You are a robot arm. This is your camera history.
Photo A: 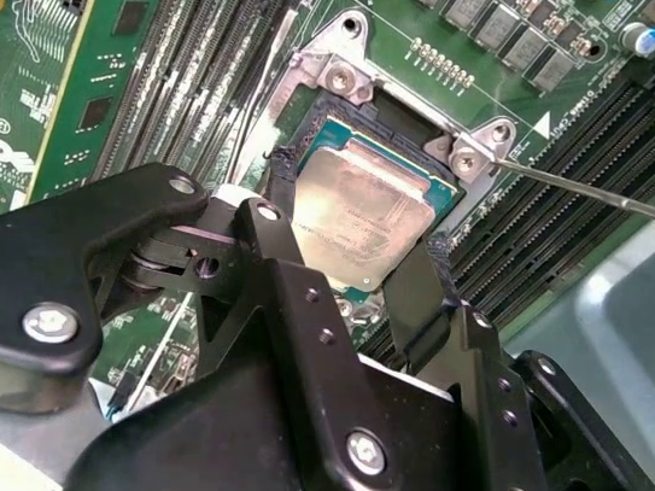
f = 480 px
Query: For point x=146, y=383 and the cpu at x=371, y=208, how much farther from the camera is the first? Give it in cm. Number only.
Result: 7.3
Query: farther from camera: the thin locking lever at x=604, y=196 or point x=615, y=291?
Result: point x=615, y=291
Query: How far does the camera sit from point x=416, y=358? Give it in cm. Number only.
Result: 12.7
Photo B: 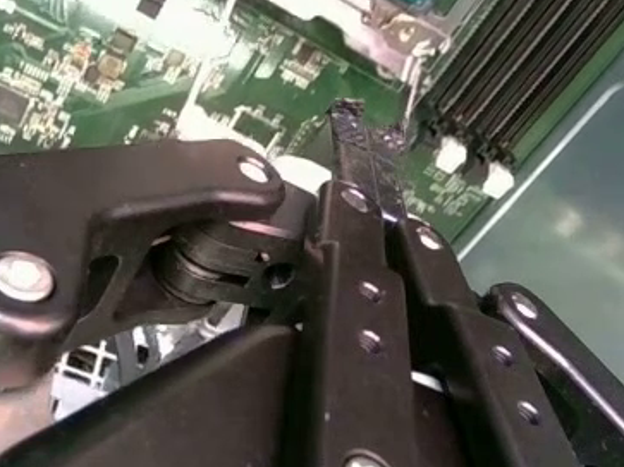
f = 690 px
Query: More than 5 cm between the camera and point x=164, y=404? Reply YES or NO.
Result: YES.
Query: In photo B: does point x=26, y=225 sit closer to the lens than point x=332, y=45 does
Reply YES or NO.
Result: YES.
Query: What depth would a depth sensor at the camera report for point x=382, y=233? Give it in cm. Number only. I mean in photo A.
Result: 15.0
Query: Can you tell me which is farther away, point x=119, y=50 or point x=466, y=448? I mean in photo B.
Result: point x=119, y=50
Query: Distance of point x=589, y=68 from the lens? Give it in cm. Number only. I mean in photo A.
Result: 13.9
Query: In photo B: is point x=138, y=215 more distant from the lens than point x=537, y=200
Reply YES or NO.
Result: NO.
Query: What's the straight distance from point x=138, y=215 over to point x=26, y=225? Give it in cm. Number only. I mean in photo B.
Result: 1.8
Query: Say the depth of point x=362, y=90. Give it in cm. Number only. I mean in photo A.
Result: 14.3
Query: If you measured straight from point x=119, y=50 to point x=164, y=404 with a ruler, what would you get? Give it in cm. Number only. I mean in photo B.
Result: 16.4
